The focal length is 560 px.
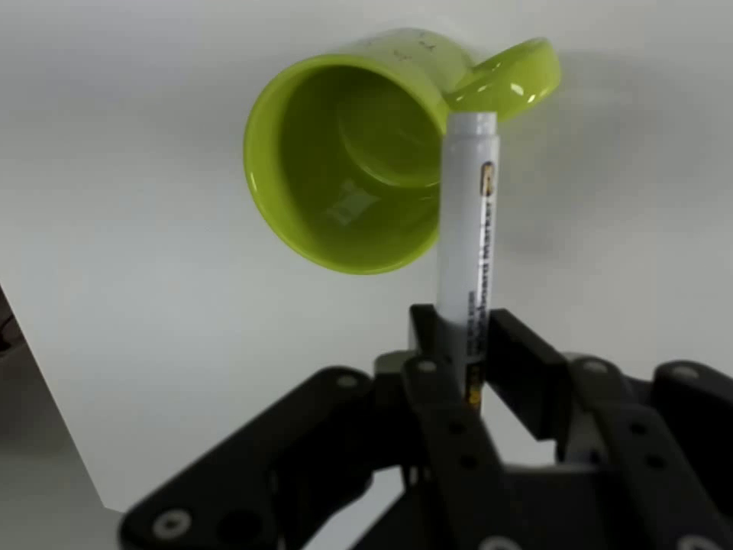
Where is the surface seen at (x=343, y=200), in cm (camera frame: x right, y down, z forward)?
(-1.1, -3.6, 27.2)

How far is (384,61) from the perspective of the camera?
189 millimetres

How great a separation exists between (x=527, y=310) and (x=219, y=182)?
0.202 metres

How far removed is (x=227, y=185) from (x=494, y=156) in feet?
0.772

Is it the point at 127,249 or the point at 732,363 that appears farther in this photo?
the point at 127,249

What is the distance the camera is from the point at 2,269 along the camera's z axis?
1.520ft

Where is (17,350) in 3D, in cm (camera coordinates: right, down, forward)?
(-80.4, 17.3, 128.9)

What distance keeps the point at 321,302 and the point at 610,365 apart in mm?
257

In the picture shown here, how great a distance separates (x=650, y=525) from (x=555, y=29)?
22.9 centimetres

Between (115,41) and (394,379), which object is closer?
(394,379)

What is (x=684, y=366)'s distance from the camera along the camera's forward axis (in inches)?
4.92

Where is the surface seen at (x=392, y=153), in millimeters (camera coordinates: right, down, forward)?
(13, -63, 293)

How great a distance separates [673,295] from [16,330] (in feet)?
4.805

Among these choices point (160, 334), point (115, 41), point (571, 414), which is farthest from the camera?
point (160, 334)

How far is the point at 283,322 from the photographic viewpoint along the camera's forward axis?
0.390 m

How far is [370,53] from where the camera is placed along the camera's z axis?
7.60 inches

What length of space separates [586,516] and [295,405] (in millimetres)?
56

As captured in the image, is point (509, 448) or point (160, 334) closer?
point (509, 448)

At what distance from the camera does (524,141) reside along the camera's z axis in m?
0.277

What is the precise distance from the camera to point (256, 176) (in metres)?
0.224

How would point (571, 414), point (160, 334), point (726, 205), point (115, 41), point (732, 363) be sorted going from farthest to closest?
point (160, 334) > point (115, 41) > point (732, 363) > point (726, 205) > point (571, 414)

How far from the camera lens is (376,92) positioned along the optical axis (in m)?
0.280

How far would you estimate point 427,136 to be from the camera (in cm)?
28.4
